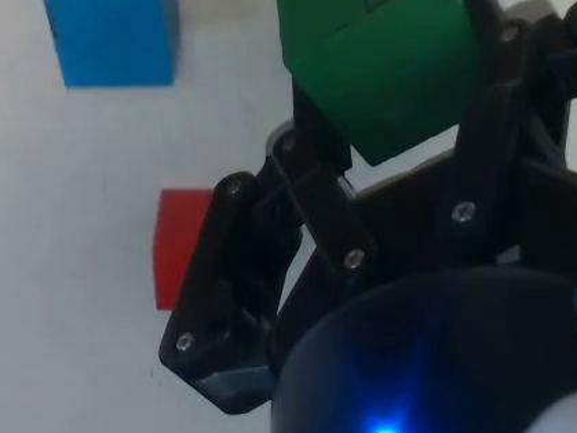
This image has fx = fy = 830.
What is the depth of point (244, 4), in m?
0.408
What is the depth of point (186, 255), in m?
0.443
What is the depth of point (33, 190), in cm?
48.1
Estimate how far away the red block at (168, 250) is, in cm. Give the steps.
Actual size: about 6.0 cm
Edges: (155, 291), (188, 190)
Size in the image = sqrt((188 - 155)^2 + (291 - 190)^2) = 106 px
Distance = focal length * actual size / size in the image = 830 * 6.0 / 106 = 47.0 cm
